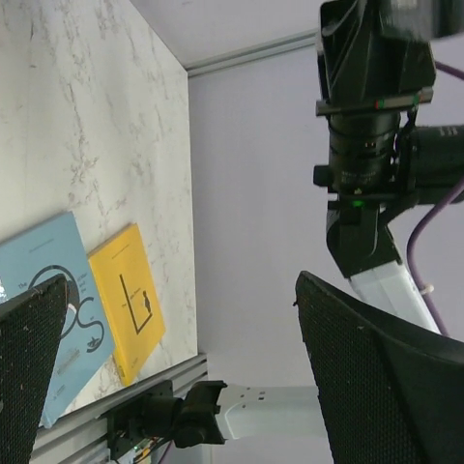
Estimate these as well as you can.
If the image is cropped to the columns between its right edge and the yellow book located at (119, 263)'s center, is the pale blue book located at (48, 250)'s center inside the crop? Answer in JSON.
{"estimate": "no"}
If a robot misplaced the pale blue book located at (48, 250) onto the yellow book located at (119, 263)'s location, which direction in the image fixes it, right or left? Answer in JSON.
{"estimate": "left"}
